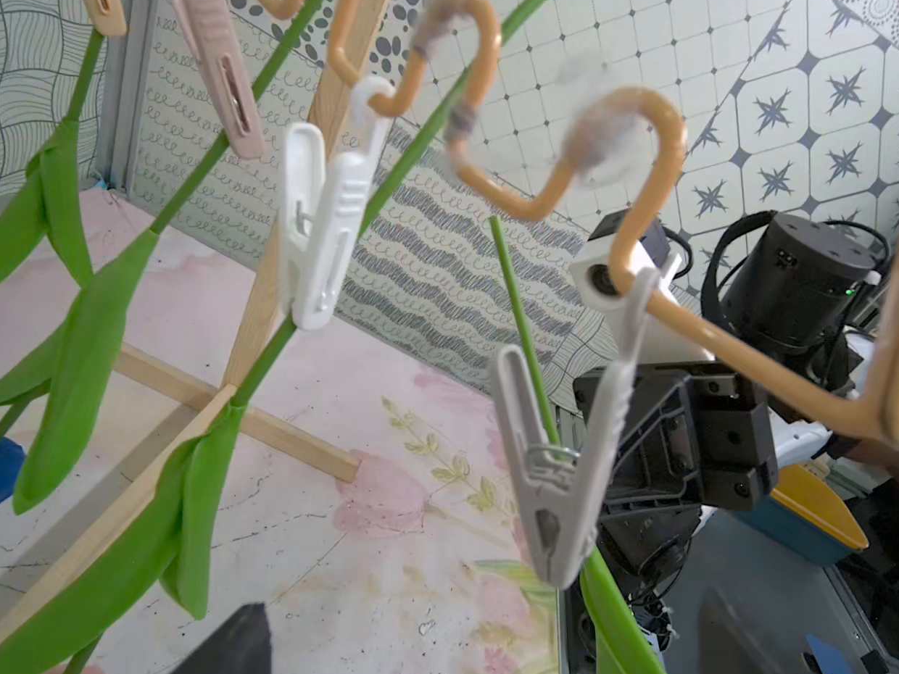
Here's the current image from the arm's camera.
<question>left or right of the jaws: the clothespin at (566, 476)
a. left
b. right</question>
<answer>b</answer>
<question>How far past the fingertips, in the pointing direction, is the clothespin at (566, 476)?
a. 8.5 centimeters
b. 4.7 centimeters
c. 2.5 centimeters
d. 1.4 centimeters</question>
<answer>c</answer>
